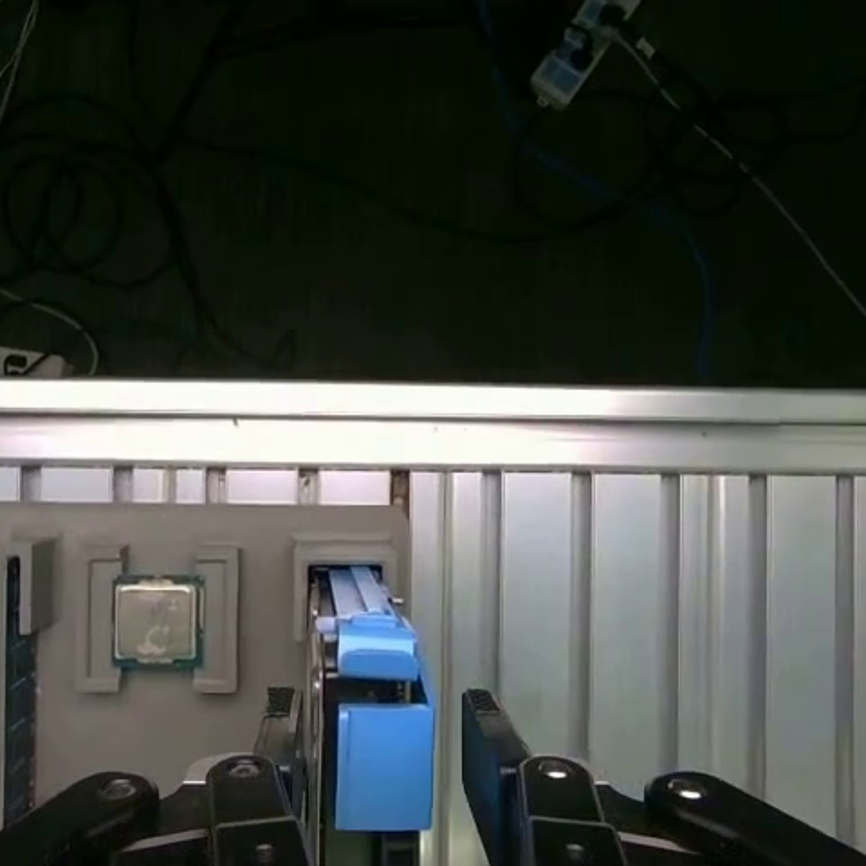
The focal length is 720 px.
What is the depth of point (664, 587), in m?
0.314
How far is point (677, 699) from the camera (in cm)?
31.3
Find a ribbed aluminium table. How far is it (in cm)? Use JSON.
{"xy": [637, 616], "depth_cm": 31.4}
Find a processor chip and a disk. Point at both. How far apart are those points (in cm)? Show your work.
Processor chip: pixel (154, 623), depth ~ 28.8 cm
Disk: pixel (374, 648), depth ~ 14.8 cm
Gap across the image ~ 8.9 cm
Depth gap = 28.8 - 14.8 = 14.0 cm
Total distance = sqrt(gap across the image**2 + depth gap**2) = sqrt(8.9**2 + 14.0**2) = 16.6 cm
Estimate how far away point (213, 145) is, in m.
1.144
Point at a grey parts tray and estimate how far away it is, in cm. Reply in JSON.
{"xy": [257, 542], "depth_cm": 30.2}
